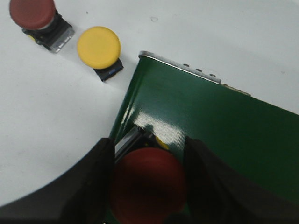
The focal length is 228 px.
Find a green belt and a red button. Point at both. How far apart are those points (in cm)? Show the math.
Green belt: pixel (224, 130), depth ~ 21.4 cm
Red button: pixel (148, 186), depth ~ 10.7 cm
Offset in the image plane ~ 7.1 cm
Depth offset = 21.4 - 10.7 = 10.7 cm
Straight-line distance = sqrt(offset in the image plane**2 + depth offset**2) = sqrt(7.1**2 + 10.7**2) = 12.8 cm
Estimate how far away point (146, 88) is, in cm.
20.9
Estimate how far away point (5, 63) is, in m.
0.26
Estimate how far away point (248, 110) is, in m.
0.22
